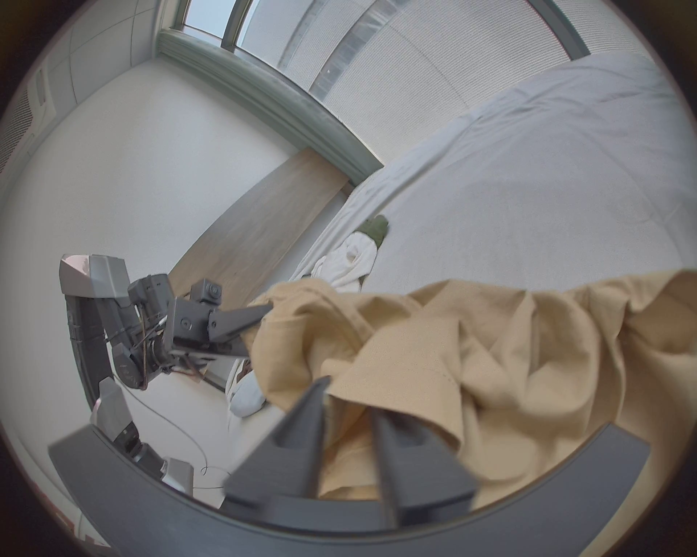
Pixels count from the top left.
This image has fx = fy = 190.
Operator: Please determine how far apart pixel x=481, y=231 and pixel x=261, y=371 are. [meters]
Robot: 0.265 m
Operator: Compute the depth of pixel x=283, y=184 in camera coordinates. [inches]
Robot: 40.6 in
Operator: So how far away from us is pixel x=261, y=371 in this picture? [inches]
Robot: 4.9 in
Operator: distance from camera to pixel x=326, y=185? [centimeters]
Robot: 117.9 cm
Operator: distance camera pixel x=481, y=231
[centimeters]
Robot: 19.1 cm
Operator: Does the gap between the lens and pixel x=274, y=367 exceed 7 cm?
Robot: yes
